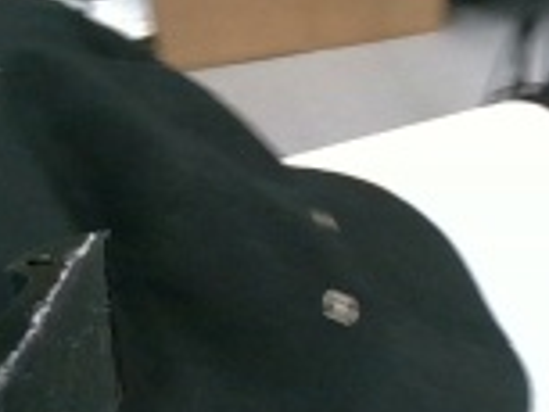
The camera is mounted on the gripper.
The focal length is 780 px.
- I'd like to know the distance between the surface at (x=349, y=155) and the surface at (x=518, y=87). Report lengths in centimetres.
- 73.9 centimetres
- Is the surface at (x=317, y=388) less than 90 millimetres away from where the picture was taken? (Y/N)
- N
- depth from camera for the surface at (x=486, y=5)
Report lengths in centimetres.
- 220.9 centimetres
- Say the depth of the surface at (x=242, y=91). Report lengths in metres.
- 1.966 metres
